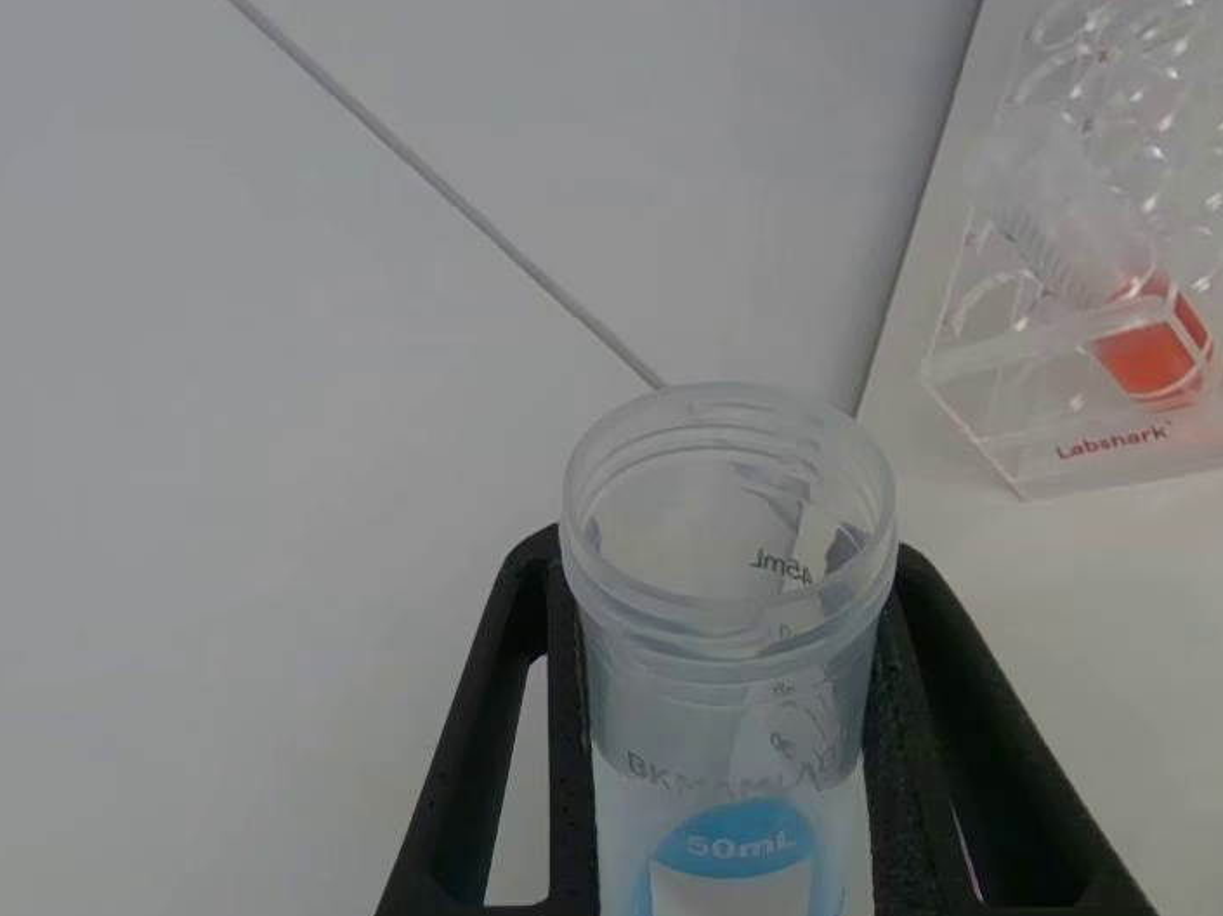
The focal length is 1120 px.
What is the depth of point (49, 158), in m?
0.30
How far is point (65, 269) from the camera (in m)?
0.30
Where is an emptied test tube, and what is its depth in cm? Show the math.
Pixel: (1066, 221)
Endpoints: (995, 123), (1192, 398)
Size in pixels = sqrt((1192 - 995)^2 + (398 - 123)^2) = 338 px
Real size ≈ 10.3 cm
Distance from the camera = focal length * real size / size in pixels = 1120 * 10.3 / 338 = 34.1 cm
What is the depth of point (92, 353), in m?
0.30
